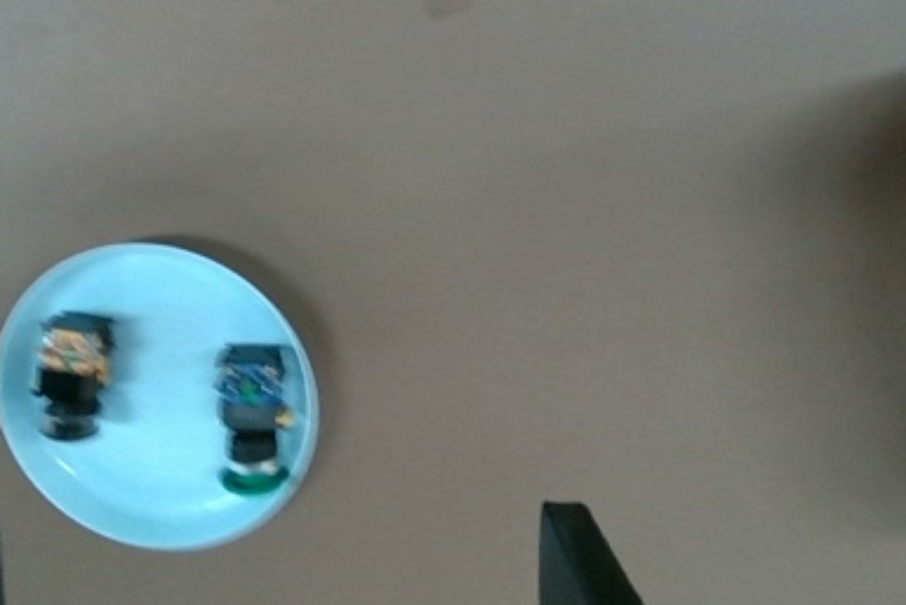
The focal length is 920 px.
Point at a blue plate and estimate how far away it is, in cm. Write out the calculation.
Pixel: (142, 481)
Edge pixels: (38, 279), (272, 514)
Size in pixels = sqrt((272 - 38)^2 + (514 - 279)^2) = 332 px
True size ≈ 18.7 cm
Distance from the camera = focal length * true size / size in pixels = 920 * 18.7 / 332 = 51.8 cm
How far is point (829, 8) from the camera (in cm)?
44.9
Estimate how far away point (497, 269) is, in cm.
49.4
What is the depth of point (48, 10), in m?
0.49
